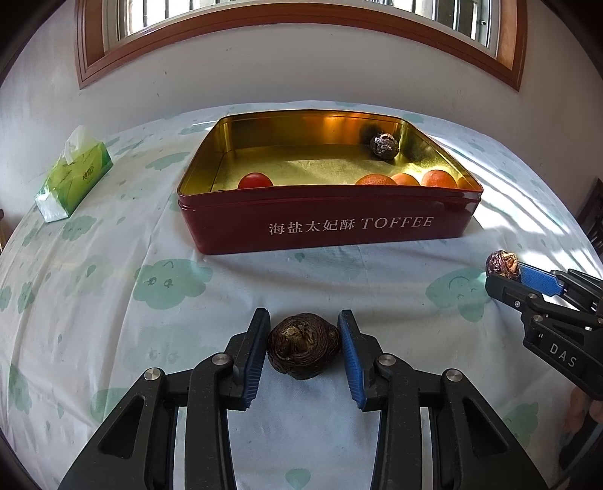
Operator: What's the distance to point (355, 296) from the camera position in cm? A rough figure will do. Format: JSON
Robot: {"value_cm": 14}
Operator: From where the camera stands, is point (419, 121) or point (482, 212) closer? Format: JSON
Robot: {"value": "point (482, 212)"}
Operator: Is point (423, 170) farther from the camera than point (382, 385), or is it the other way around? Format: JSON
Robot: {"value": "point (423, 170)"}
Operator: I need to know: is point (384, 324) over 7.8 centimeters from the camera? Format: JSON
Robot: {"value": true}
Operator: Please estimate how far point (355, 296) lies from point (482, 212). [cm] A rough figure will do. Format: JSON
Robot: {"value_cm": 20}
Operator: how far away is point (288, 141) from the camera in this shot
[cm] A rough figure will do. Format: JSON
Robot: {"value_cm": 27}
